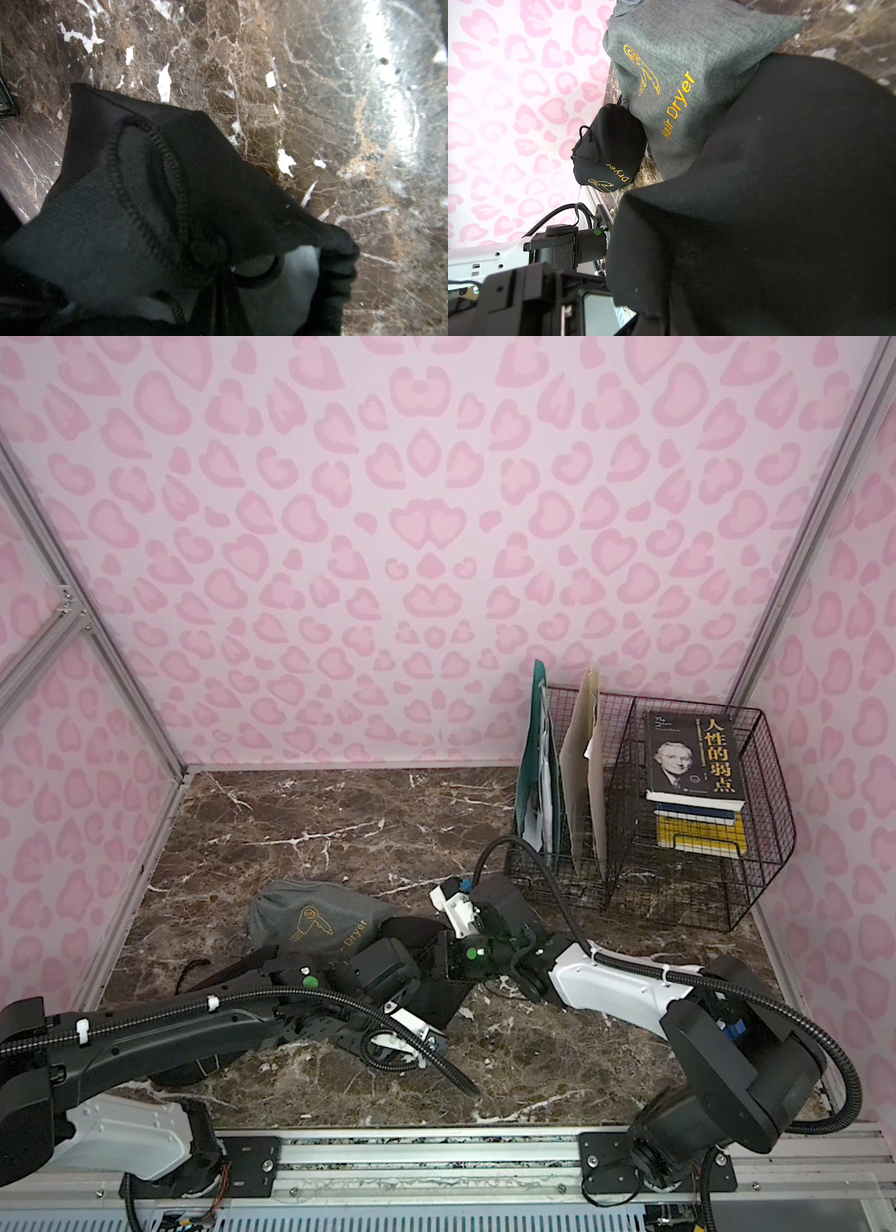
- Report the point-to-point distance between the bulging grey pouch near (x=687, y=72) and the spot at (x=497, y=219).
- 723 millimetres
- The spot at (x=569, y=307) — depth?
- 120 millimetres
- In terms of distance to the camera, which is greater: the spot at (x=487, y=38) or the spot at (x=746, y=61)?
- the spot at (x=487, y=38)
- Distance of the bulging grey pouch near (x=687, y=72) from the lens?
- 157 millimetres
- What's the depth of the spot at (x=543, y=189) in this frame?
- 605 millimetres
- If I'm looking through this camera, how far away is the spot at (x=511, y=180)?
- 544 millimetres
- How far does the spot at (x=477, y=240) sit from the spot at (x=487, y=38)?
- 536 millimetres
